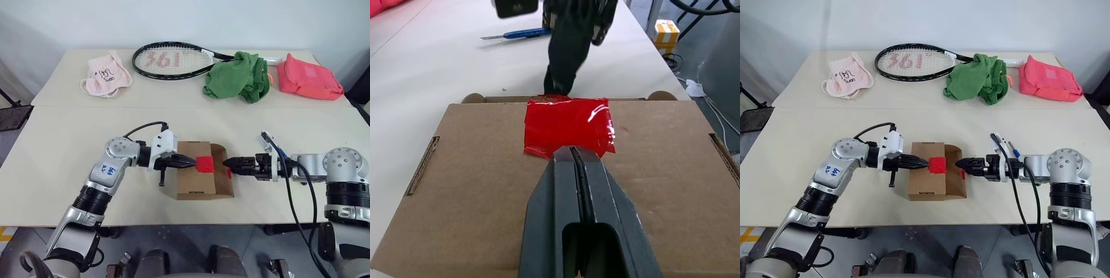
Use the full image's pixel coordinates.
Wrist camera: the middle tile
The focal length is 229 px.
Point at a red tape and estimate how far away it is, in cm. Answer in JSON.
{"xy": [567, 125], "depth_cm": 12.4}
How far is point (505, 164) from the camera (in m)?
0.114
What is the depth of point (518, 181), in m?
0.107
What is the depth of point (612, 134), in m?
0.120
